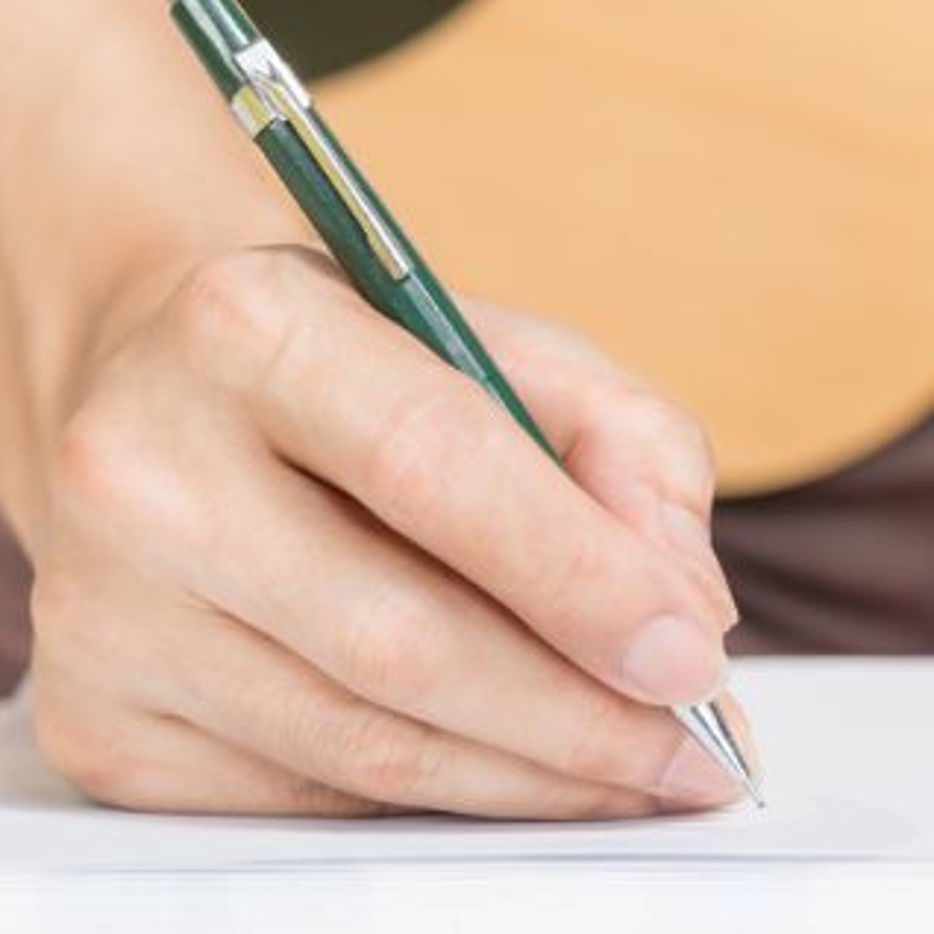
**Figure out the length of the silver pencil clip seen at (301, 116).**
My estimate is 34 mm.

